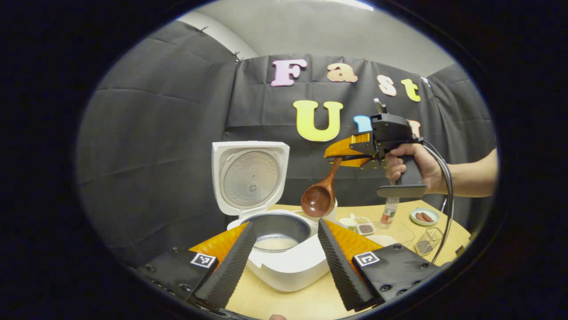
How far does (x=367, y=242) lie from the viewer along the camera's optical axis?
0.081 meters

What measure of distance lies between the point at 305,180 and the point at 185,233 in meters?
0.957

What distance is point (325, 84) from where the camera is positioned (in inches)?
36.61

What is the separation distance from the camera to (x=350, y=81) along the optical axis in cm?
88.8

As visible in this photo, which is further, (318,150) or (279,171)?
(318,150)

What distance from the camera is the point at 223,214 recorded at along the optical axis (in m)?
1.005

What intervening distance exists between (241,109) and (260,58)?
646 mm

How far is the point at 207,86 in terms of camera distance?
774 millimetres

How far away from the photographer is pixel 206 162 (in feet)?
2.860

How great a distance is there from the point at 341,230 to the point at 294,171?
2.935 ft

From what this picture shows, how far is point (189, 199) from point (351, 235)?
936mm

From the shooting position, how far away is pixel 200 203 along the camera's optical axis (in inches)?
31.82

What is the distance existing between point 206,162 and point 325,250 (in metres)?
0.961

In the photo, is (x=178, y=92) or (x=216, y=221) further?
(x=216, y=221)

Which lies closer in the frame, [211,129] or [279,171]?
[279,171]

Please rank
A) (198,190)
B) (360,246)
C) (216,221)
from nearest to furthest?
(360,246) < (198,190) < (216,221)

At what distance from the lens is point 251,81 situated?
1.001 meters

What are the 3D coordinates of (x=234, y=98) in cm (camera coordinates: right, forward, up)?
(-41.5, 101.7, 60.7)

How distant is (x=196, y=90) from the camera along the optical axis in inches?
27.54

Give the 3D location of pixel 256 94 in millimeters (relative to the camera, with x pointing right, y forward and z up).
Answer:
(-218, 1002, 611)

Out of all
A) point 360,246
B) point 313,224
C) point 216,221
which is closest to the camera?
point 360,246

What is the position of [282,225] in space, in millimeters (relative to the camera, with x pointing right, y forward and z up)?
(-8, 503, -279)

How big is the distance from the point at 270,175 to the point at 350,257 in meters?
0.434
